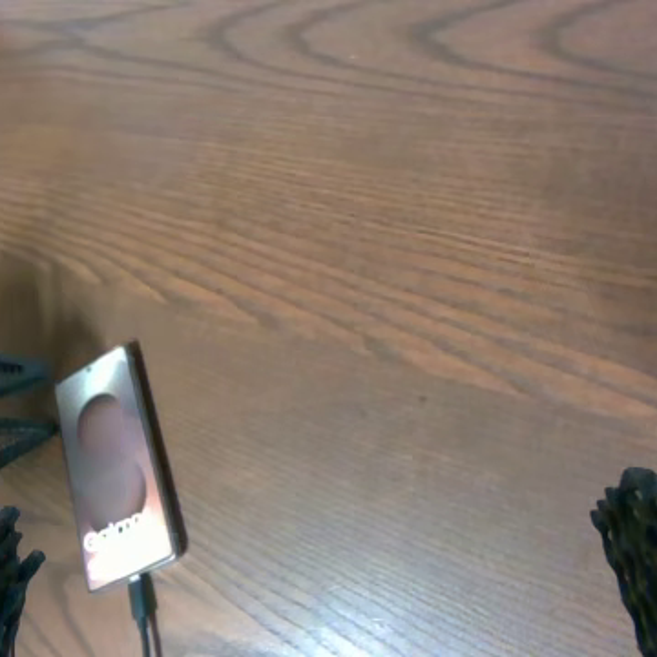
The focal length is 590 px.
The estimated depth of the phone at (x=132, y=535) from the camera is 398 mm.
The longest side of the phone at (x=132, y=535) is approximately 159 mm.
